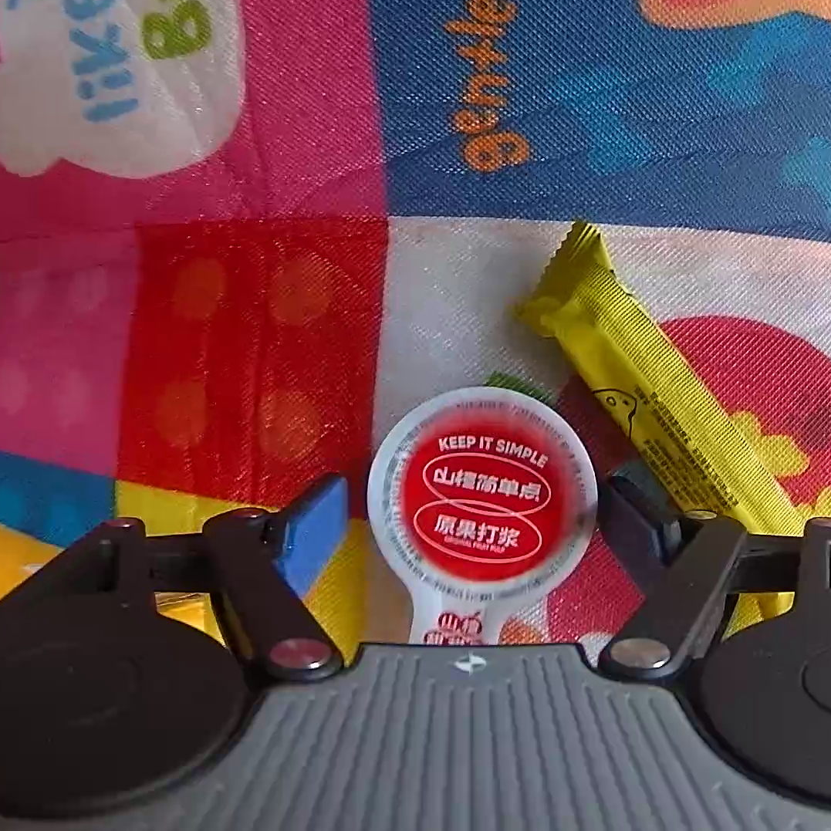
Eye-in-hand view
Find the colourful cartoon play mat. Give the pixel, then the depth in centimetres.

column 278, row 322, 18 cm

